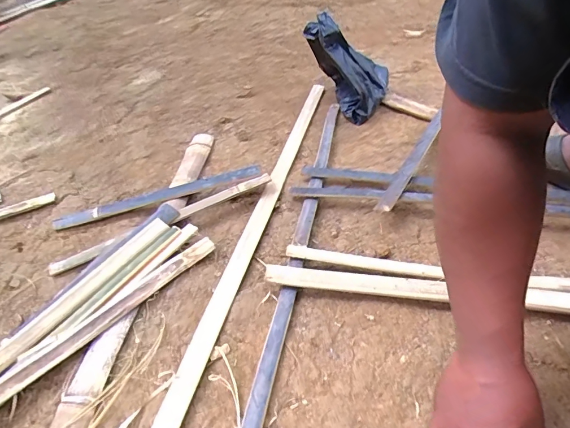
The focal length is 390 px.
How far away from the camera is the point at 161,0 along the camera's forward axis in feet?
5.55

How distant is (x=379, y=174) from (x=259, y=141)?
0.944 ft

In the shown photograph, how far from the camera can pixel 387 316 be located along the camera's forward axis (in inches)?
21.46

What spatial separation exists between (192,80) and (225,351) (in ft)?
2.68

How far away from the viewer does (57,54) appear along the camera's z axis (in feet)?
4.26

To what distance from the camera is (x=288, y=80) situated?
3.500ft

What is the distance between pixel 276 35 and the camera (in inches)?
48.26

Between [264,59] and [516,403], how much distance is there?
3.428ft

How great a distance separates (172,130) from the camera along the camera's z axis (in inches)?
36.77

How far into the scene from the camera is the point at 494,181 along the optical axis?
0.30 meters

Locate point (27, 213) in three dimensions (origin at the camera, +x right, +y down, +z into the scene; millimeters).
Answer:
(-513, 0, 777)

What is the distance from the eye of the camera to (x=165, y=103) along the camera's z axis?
40.63 inches

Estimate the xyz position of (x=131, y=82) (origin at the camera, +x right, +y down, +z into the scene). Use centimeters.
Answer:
(-42.8, -36.5, 111.0)

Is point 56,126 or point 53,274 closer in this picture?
point 53,274

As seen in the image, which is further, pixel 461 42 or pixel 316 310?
pixel 316 310

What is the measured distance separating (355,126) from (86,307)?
2.114 ft

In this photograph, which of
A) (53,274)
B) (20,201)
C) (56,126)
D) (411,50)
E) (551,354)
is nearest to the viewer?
(551,354)

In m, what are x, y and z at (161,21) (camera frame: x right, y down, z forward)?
(-0.456, -0.709, 1.481)

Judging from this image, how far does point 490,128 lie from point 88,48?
53.47 inches

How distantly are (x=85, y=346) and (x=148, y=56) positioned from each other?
3.170 feet

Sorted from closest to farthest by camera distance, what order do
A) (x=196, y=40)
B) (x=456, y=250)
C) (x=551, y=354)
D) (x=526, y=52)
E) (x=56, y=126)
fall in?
(x=526, y=52)
(x=456, y=250)
(x=551, y=354)
(x=56, y=126)
(x=196, y=40)

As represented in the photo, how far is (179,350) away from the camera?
534 millimetres

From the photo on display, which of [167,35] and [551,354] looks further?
[167,35]
